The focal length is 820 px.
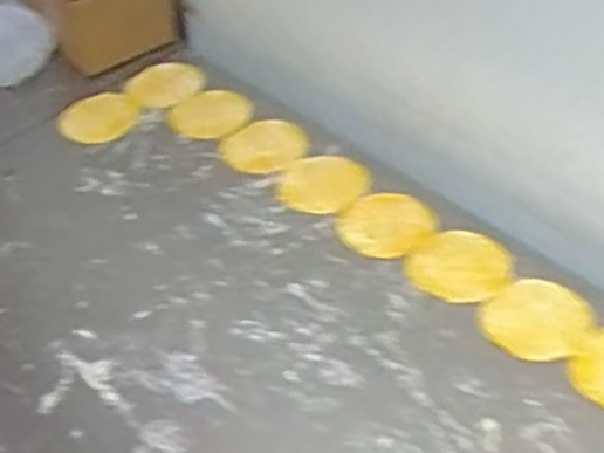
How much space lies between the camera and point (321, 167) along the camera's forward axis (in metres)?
0.846

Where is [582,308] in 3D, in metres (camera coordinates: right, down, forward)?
(0.238, 0.070, 0.709)

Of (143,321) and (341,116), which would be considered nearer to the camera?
(143,321)

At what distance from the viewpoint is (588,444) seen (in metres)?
0.626

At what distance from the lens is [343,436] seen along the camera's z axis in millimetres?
629

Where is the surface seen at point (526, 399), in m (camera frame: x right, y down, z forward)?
(0.176, 0.136, 0.653)

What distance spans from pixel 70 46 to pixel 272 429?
51.1 centimetres

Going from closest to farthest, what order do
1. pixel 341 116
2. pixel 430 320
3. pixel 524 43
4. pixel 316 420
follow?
pixel 316 420
pixel 430 320
pixel 524 43
pixel 341 116

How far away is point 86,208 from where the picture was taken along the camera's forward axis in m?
0.809

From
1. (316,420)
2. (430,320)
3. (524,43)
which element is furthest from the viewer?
(524,43)

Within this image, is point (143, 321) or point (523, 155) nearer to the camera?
point (143, 321)

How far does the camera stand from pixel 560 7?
74.2 centimetres

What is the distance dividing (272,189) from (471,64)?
0.231m

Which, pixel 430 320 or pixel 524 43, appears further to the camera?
pixel 524 43

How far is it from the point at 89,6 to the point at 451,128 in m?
0.412

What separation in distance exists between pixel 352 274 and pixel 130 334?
0.672 feet

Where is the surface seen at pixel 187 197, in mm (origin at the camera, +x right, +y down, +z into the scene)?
(-114, -29, 813)

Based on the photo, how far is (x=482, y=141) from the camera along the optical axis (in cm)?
82.7

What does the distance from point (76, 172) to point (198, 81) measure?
6.97 inches

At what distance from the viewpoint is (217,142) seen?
0.870 meters

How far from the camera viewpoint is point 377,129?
0.846m

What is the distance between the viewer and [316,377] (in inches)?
26.42

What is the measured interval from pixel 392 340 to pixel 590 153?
0.851 ft
